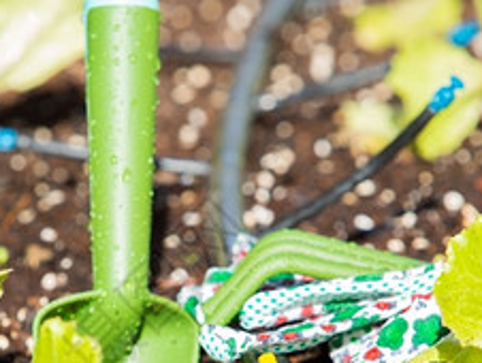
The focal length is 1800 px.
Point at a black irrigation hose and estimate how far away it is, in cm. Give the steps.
Position in the image: (372, 163)
Opposite edges: (267, 231), (459, 88)
Span in the image = sqrt((459 - 267)^2 + (231 - 88)^2) = 239 px
Real span ≈ 10.9 cm
Distance = focal length * real span / span in the image = 1800 * 10.9 / 239 = 82.1 cm
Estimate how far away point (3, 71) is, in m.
1.011
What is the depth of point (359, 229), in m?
0.942
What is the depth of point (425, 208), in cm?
95.8
